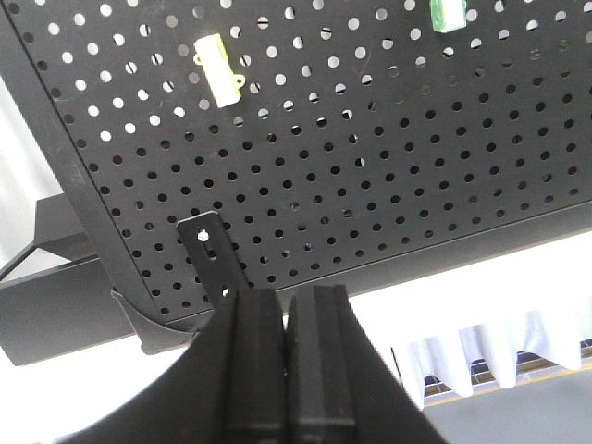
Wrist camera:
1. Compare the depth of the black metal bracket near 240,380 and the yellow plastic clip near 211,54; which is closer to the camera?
The black metal bracket.
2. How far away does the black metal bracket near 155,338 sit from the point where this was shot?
328 mm.
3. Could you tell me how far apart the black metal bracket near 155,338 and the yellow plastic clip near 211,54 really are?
203 mm.
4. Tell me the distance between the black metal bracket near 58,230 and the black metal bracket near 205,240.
130 mm.
